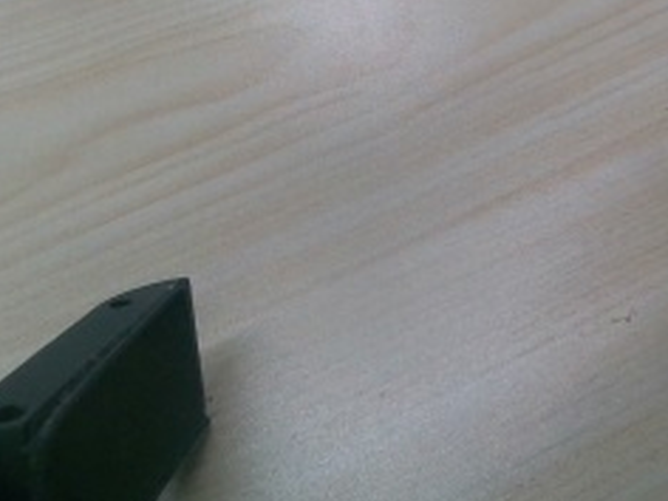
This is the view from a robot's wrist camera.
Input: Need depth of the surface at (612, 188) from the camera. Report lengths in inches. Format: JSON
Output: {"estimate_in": 4.8}
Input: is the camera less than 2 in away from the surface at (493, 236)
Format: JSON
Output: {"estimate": false}
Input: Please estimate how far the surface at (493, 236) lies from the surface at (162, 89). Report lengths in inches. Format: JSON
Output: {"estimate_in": 3.2}
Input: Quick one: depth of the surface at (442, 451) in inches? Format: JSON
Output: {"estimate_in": 4.0}
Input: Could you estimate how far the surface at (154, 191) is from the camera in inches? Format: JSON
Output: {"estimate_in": 5.2}
